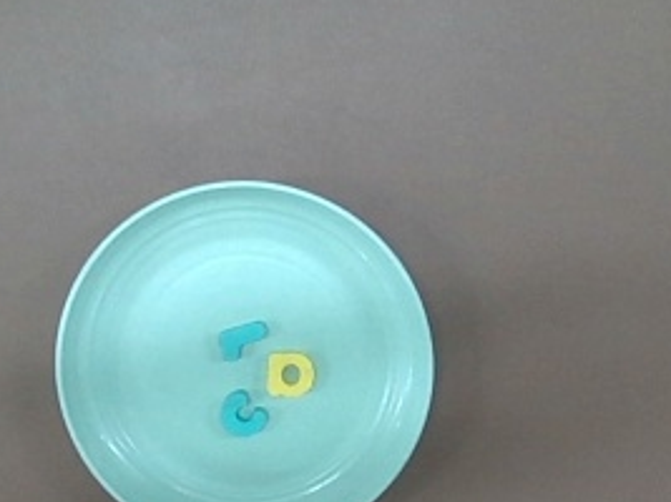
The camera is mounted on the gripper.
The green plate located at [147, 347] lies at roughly 51.7 cm from the camera.
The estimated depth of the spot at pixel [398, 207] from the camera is 52.9 cm.
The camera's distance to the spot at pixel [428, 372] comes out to 51.0 cm.
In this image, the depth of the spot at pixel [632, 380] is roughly 54.8 cm.
